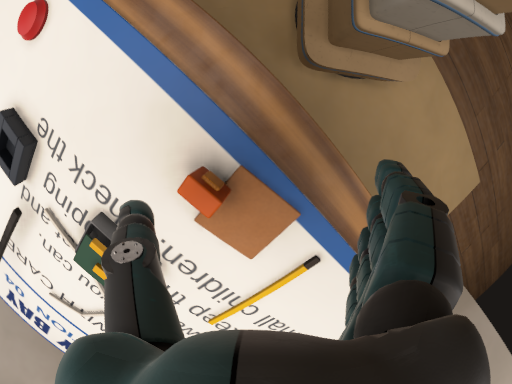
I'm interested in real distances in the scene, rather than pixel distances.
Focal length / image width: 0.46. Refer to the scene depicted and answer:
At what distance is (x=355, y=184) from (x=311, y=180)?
0.058 meters

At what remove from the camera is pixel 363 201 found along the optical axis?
284 mm

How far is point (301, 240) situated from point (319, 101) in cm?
84.1

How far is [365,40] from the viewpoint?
0.552m

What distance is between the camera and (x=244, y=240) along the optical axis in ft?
0.972

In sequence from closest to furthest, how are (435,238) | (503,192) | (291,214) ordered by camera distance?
(435,238)
(291,214)
(503,192)

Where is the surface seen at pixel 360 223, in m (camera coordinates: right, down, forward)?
(0.142, 0.043, 0.298)

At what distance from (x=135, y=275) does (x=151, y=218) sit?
7.3cm

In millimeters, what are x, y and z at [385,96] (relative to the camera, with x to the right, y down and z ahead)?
(614, -452, 941)

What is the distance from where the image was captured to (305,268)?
12.28 inches

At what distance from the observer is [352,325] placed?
0.067 metres

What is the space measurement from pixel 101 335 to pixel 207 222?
0.246 meters

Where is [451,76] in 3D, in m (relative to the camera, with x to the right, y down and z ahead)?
(1.064, -0.629, 0.863)

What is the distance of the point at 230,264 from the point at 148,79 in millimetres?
259

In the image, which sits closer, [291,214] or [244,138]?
[244,138]

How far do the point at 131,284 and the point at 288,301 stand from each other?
317 mm

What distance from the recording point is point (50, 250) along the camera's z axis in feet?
1.083

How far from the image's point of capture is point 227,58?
21.8 centimetres

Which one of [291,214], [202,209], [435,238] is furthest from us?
[291,214]

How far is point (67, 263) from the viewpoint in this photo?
0.340m

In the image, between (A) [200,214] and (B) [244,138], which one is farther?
(A) [200,214]

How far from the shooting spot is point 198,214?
0.283 metres

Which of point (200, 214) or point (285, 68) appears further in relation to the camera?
point (285, 68)
